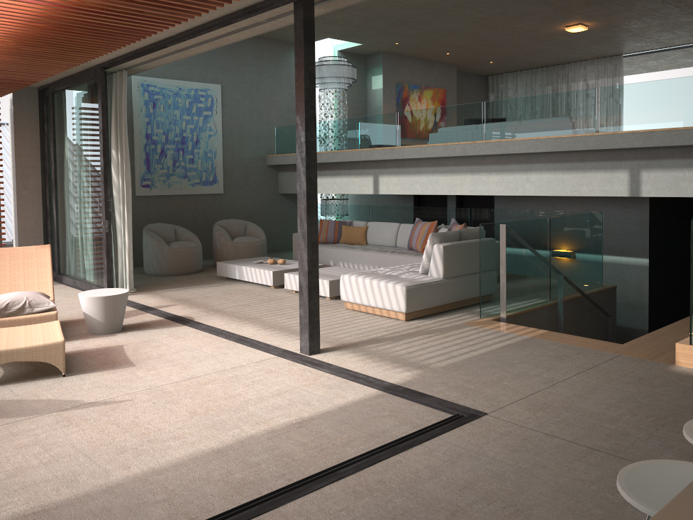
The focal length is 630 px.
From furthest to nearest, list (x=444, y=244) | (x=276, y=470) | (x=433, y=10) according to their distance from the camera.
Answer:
1. (x=433, y=10)
2. (x=444, y=244)
3. (x=276, y=470)

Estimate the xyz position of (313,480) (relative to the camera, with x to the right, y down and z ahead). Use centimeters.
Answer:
(-16, 107, 315)

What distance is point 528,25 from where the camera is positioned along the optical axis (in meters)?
11.5

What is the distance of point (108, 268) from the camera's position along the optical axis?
8.02 metres

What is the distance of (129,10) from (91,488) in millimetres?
3375

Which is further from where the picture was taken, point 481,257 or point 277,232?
point 277,232

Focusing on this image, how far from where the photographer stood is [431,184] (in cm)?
975

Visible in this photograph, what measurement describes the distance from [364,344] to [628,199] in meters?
5.58

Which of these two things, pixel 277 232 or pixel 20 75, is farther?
pixel 277 232

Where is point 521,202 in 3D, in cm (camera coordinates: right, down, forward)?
(295, -97, 1049)

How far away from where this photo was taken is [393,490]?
302 centimetres

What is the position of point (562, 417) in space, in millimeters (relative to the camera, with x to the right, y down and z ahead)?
(1300, 945, 3867)

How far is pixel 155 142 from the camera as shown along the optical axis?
427 inches

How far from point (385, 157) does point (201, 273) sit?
3.48 meters

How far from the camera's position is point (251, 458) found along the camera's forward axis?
3.43m

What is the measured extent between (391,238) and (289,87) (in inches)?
185

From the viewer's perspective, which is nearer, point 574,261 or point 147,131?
point 574,261

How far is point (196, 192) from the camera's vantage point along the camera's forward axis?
1147 cm

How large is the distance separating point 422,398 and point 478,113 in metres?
5.70

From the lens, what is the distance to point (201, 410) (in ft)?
13.6

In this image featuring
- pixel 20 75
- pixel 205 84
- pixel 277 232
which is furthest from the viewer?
pixel 277 232

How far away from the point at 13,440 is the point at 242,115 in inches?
360

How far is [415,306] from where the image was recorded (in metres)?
6.45
